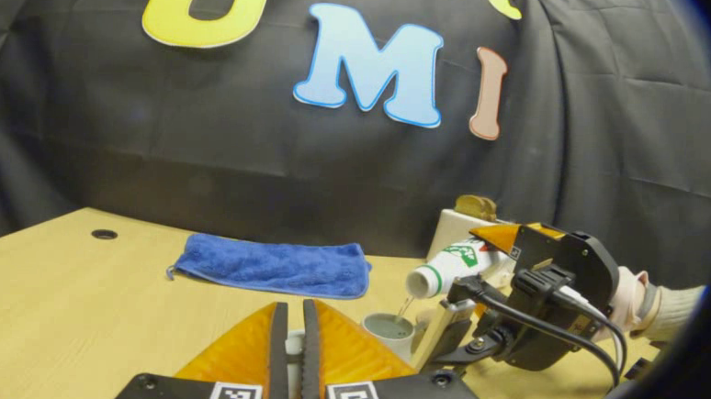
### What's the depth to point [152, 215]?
Approximately 56.8 cm.

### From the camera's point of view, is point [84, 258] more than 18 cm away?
yes

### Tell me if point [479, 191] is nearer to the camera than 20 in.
no

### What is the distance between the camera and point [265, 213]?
Somewhere near 65.4 cm.

